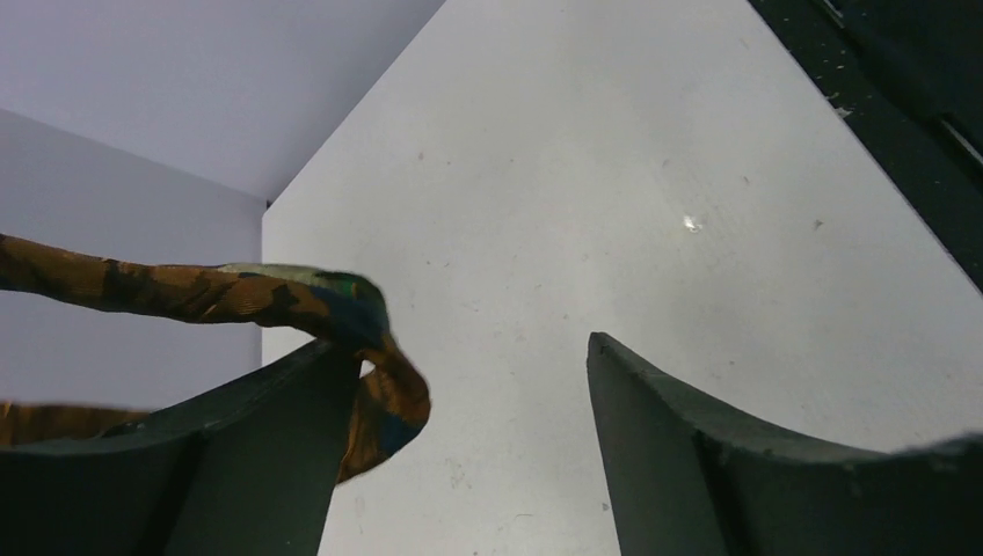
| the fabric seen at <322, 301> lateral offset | left by 0.035 m |
